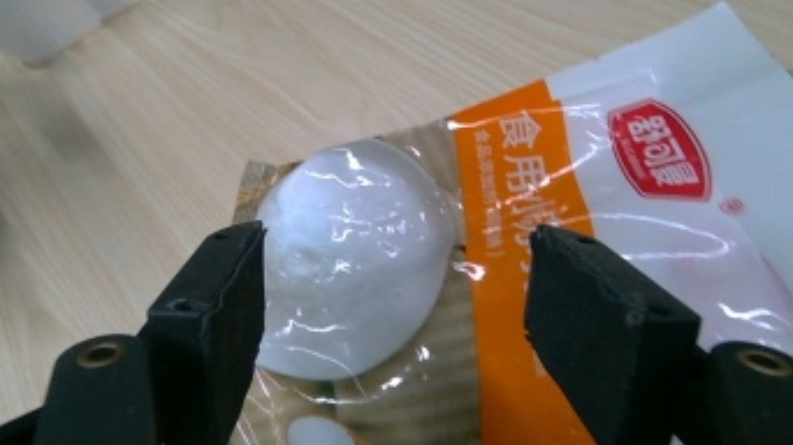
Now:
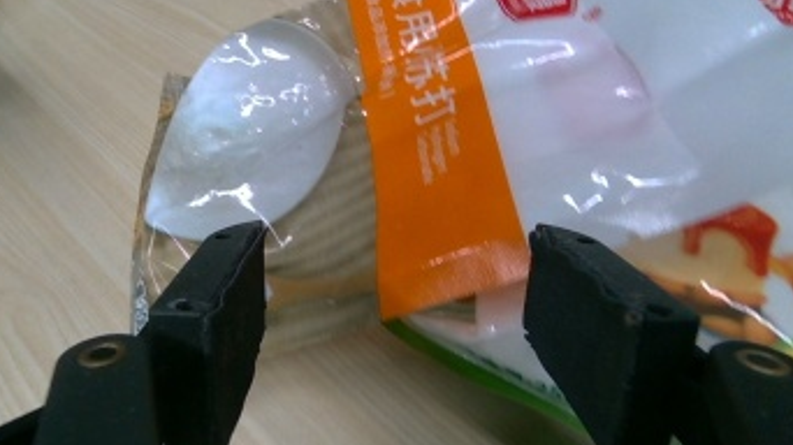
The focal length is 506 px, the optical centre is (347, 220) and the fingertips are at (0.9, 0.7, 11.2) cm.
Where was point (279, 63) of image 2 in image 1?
[377, 189]
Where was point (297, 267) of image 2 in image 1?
[388, 433]
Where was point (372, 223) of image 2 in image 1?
[474, 404]
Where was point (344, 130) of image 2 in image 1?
[446, 284]
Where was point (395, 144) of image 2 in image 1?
[501, 312]
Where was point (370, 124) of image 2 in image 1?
[473, 281]
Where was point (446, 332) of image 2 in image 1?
out of view
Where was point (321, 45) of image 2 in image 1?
[423, 176]
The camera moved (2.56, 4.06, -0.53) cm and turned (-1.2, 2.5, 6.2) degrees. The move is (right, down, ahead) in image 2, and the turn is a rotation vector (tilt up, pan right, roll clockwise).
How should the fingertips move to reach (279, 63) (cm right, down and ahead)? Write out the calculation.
In image 1: (377, 189)
Lens distortion: small
With the camera's turn undone = (377, 189) rotated by (1.2, -2.5, -6.2) degrees = (351, 177)
Parallax in y = 177 − 63 = 114 px
Pixels from centre = 177 − 220 = -43 px
Depth = (focal length × move down − pixels from centre × move ahead) ÷ parallax = (506 × 4.06 − (-43) × (-0.53)) ÷ 114 = (2054.36 − 22.79) ÷ 114 = 2031.57 ÷ 114 = 17.8 cm
Right of the camera = (x − centre x) × depth ÷ focal length = (279 − 347) × 17.8 ÷ 506 = -2.4 cm
Down from the camera = (y − centre y) × depth ÷ focal length = (63 − 220) × 17.8 ÷ 506 = -5.5 cm
From the fingertips = (right, down, depth) − fingertips = (-2.4, -5.5, 17.8) − (0.9, 0.7, 11.2) = (-3.3, -6.2, 6.6) cm
Between the fingers? no
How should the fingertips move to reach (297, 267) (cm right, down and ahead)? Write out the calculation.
In image 1: (388, 433)
Lens distortion: small
With the camera's turn undone = (388, 433) rotated by (1.2, -2.5, -6.2) degrees = (388, 416)
Parallax in y = 416 − 267 = 149 px
Pixels from centre = 416 − 220 = 196 px
Depth = (focal length × move down − pixels from centre × move ahead) ÷ parallax = (506 × 4.06 − 196 × (-0.53)) ÷ 149 = (2054.36 − (-103.88)) ÷ 149 = 2158.24 ÷ 149 = 14.5 cm
Right of the camera = (x − centre x) × depth ÷ focal length = (297 − 347) × 14.5 ÷ 506 = -1.4 cm
Down from the camera = (y − centre y) × depth ÷ focal length = (267 − 220) × 14.5 ÷ 506 = 1.3 cm
From the fingertips = (right, down, depth) − fingertips = (-1.4, 1.3, 14.5) − (0.9, 0.7, 11.2) = (-2.3, 0.6, 3.3) cm
Between the fingers? no
